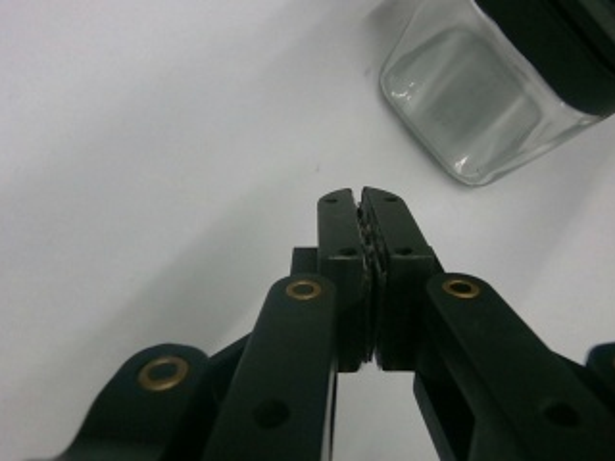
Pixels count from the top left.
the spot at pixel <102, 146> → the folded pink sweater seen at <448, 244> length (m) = not in frame
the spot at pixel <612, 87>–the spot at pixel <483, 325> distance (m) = 0.105
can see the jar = true
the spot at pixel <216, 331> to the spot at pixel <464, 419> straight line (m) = 0.099
